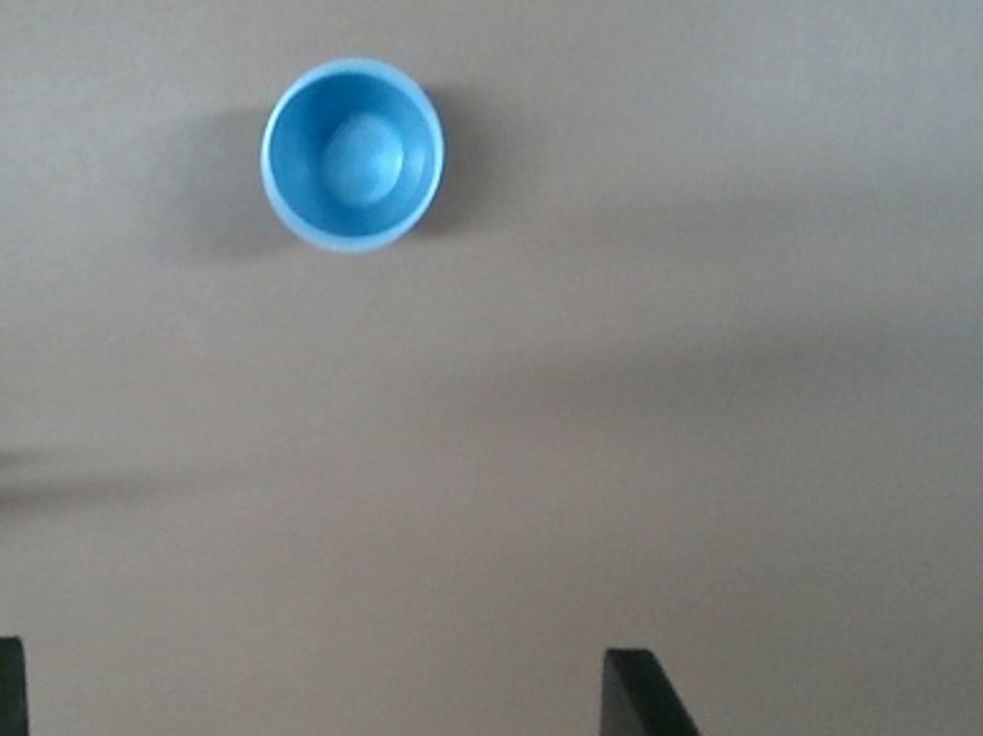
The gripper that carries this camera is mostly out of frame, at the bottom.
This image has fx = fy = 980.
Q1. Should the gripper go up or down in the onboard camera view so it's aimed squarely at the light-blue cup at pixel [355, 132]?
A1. Up

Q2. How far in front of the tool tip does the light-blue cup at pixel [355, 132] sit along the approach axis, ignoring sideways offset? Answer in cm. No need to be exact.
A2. 37 centimeters

